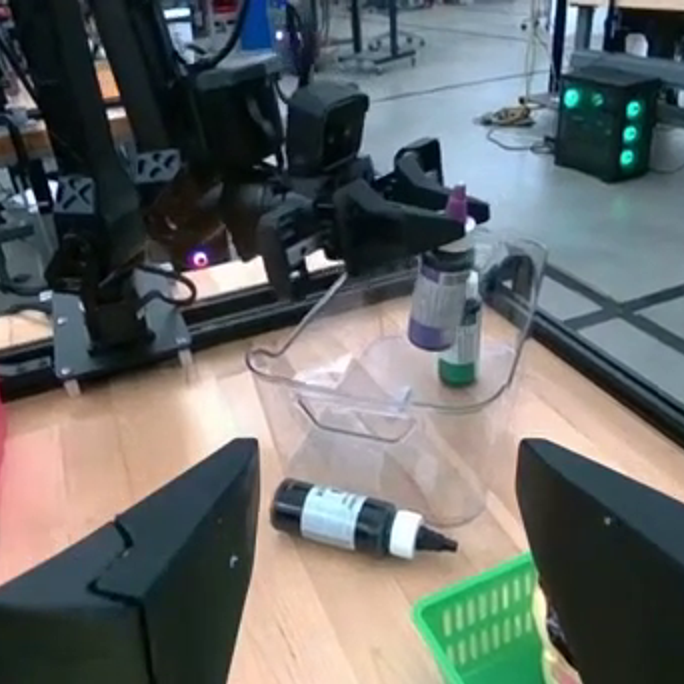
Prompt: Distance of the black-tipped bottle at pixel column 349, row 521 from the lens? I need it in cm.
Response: 40 centimetres.

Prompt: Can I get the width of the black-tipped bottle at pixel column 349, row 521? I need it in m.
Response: 0.03 metres.

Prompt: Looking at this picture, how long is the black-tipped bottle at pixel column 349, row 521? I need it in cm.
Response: 12 centimetres.

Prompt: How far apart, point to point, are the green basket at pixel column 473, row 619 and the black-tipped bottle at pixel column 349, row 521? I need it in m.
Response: 0.10 metres.

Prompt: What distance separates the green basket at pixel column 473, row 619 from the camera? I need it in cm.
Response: 33 centimetres.

